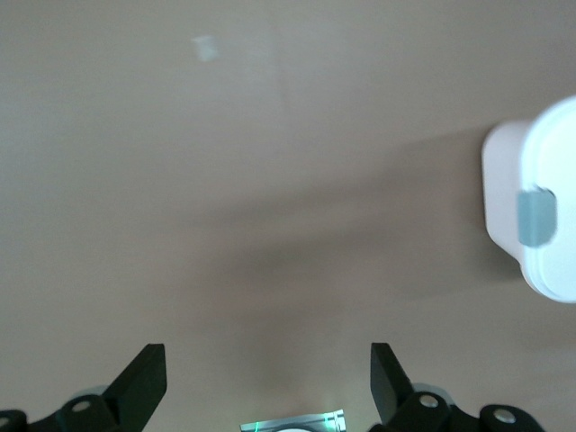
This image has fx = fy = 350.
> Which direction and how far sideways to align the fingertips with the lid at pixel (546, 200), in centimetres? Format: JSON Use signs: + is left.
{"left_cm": -29.4}
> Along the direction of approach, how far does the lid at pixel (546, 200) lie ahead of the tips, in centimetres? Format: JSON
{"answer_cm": 22.6}
